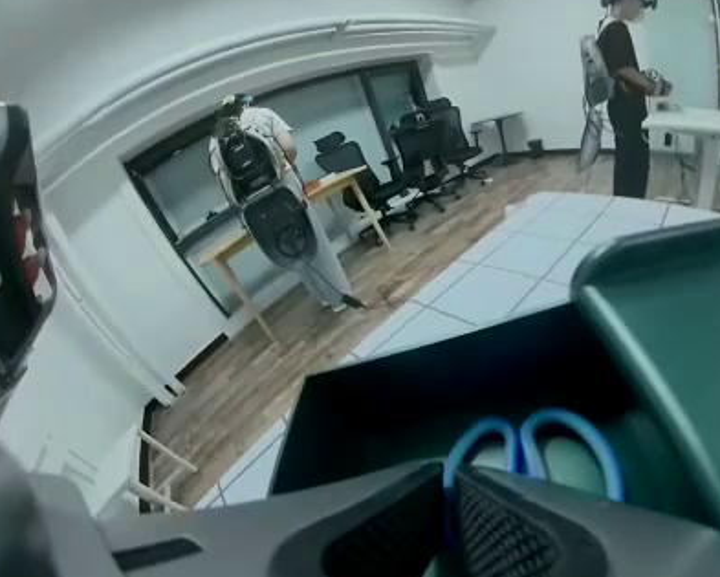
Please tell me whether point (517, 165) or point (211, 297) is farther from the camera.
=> point (517, 165)
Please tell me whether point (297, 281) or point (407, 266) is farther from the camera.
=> point (297, 281)
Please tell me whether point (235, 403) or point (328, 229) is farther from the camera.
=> point (328, 229)
